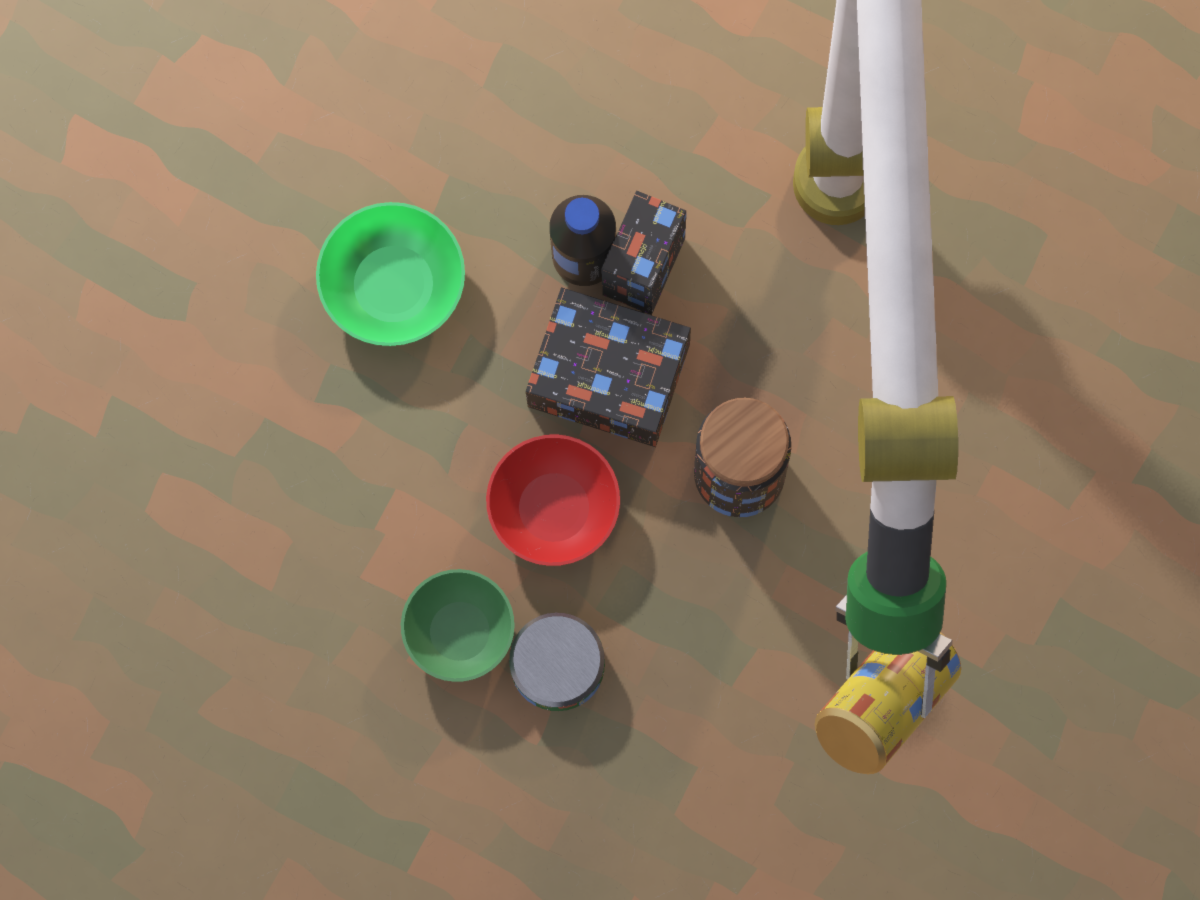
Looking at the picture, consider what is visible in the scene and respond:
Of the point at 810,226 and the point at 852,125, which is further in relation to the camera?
the point at 810,226

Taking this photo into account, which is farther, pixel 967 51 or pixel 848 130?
pixel 967 51

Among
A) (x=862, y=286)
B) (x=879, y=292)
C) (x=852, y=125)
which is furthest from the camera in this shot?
(x=862, y=286)

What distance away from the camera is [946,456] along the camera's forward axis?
219.6 cm

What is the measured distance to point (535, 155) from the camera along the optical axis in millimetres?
2847

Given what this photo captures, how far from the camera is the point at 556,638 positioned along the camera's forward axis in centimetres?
271.1

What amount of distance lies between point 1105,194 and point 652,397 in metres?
0.475

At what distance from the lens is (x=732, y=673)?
2737mm

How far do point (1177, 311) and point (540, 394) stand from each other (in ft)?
1.954

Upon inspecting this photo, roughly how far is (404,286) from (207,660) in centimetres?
38.9

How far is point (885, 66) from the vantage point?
2.232 meters

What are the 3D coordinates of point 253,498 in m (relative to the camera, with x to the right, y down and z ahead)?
(-0.316, 0.044, 2.778)

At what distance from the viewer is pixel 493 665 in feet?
8.869

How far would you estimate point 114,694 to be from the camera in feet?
8.990

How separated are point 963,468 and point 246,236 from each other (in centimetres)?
69.7

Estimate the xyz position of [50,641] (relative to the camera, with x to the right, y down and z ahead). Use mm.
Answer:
(-497, 173, 2751)

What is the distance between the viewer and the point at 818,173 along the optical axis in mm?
2704
